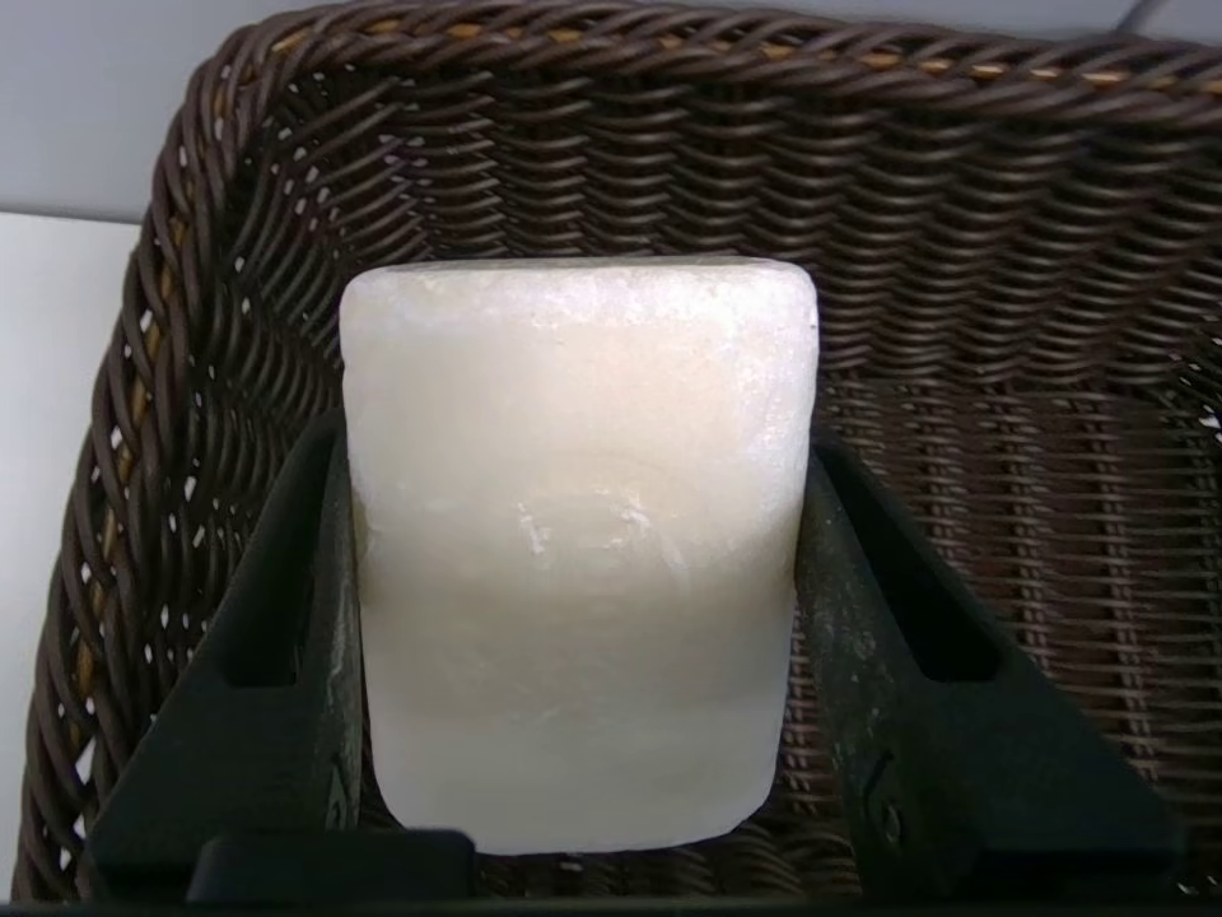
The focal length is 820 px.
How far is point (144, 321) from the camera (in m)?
0.15
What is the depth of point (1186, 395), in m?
0.23
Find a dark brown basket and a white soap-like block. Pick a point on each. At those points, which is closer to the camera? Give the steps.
Dark brown basket: pixel (1041, 201), depth ≈ 18.1 cm
White soap-like block: pixel (577, 392), depth ≈ 13.1 cm
Depths: 13.1 < 18.1
Closer: white soap-like block
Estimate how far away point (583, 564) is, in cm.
13.8
